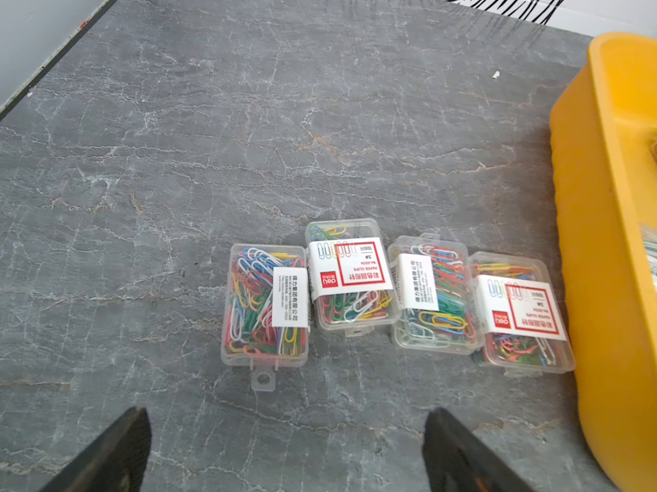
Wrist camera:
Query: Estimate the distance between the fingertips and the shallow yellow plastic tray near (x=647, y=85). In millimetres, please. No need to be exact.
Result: 419
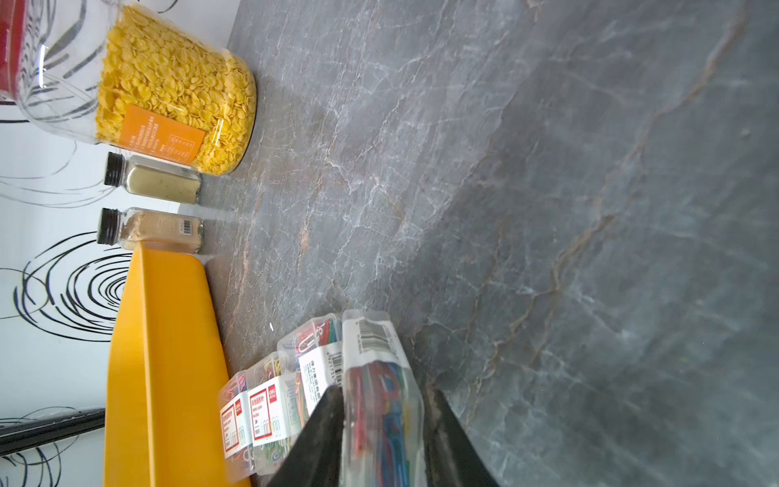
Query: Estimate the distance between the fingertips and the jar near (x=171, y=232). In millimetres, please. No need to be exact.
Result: 400
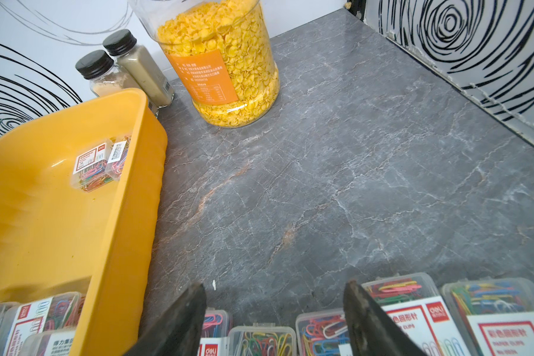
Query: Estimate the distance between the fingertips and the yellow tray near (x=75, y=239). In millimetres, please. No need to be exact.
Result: 296
